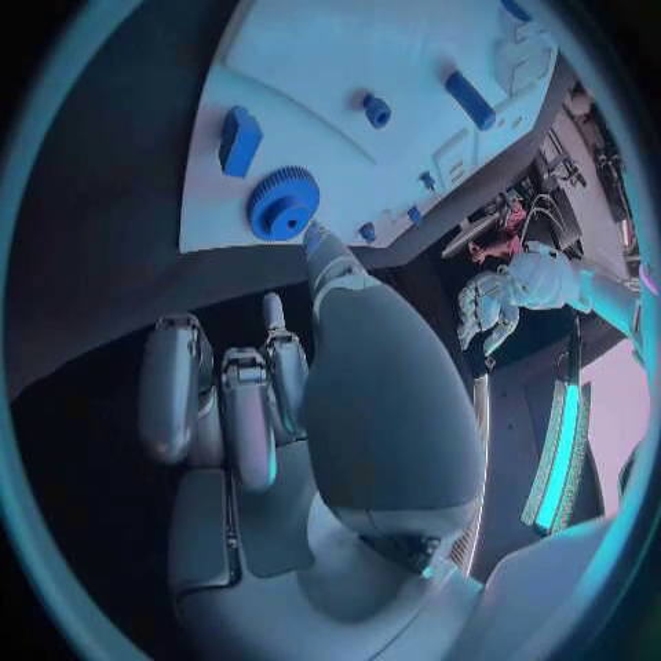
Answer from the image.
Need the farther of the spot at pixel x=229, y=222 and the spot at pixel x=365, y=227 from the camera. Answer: the spot at pixel x=365, y=227
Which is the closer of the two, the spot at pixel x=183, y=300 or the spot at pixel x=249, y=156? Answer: the spot at pixel x=249, y=156
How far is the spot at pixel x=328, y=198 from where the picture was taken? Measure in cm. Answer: approx. 16.5 centimeters
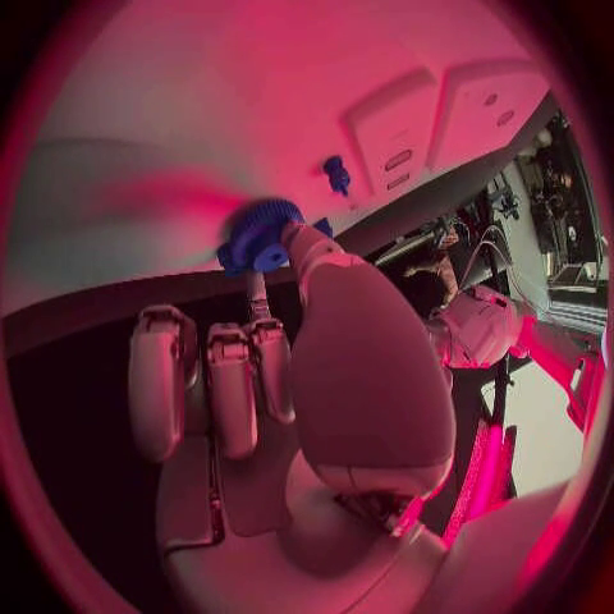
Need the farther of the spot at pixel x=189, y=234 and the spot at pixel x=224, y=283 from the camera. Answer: the spot at pixel x=224, y=283
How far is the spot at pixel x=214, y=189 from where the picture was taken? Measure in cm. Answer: approx. 7.9 centimeters
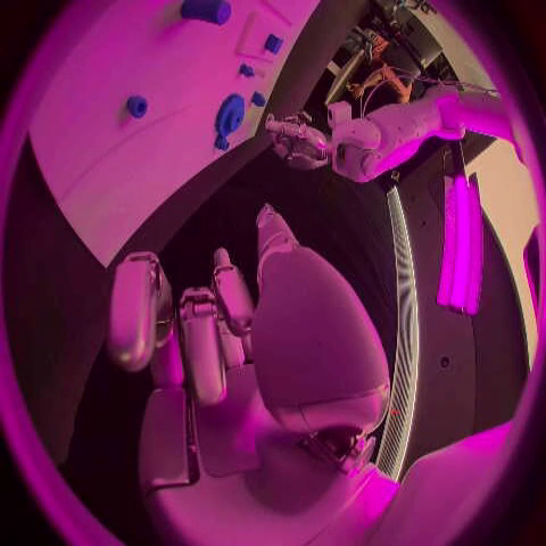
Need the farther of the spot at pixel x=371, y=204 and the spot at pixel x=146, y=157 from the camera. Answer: the spot at pixel x=371, y=204
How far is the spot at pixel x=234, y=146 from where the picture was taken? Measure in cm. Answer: approx. 29.6 centimeters
